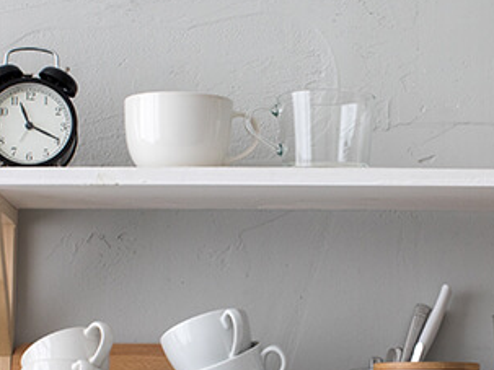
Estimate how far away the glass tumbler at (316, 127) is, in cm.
123.6
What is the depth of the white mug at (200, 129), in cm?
122.1
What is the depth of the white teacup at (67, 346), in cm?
122.3
